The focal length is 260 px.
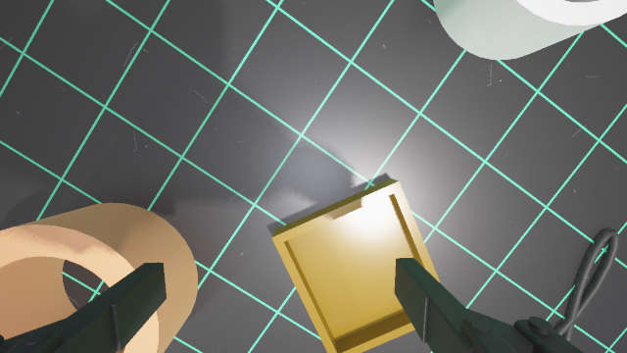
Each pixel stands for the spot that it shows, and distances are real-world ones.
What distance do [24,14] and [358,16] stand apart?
0.670 ft

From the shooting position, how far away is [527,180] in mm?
177

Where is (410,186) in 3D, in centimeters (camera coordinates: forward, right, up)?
(17.5, 6.7, -0.7)

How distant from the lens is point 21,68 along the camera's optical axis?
159 millimetres

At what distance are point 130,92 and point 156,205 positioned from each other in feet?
0.243

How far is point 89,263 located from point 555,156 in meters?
0.286

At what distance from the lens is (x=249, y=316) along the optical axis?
0.183 m

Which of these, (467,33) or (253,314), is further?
(253,314)

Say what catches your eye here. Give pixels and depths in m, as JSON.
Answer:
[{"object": "tray", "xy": [354, 266], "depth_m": 0.177}]

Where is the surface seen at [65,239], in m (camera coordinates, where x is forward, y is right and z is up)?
(0.124, -0.120, -0.031)

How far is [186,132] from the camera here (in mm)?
166

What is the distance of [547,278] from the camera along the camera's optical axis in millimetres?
186

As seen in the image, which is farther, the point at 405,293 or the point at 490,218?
the point at 490,218

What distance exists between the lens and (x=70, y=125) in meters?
0.164

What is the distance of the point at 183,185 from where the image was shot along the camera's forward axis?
0.170 metres

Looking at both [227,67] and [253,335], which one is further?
[253,335]

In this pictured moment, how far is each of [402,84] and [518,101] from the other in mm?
80

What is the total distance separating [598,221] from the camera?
18.2 centimetres
